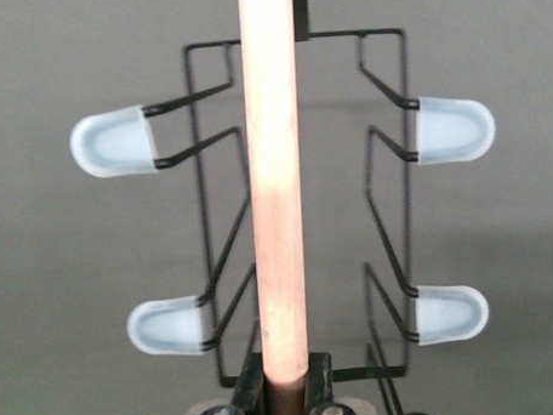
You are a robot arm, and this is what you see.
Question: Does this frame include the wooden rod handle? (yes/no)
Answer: Yes.

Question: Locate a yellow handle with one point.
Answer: No yellow handle visible.

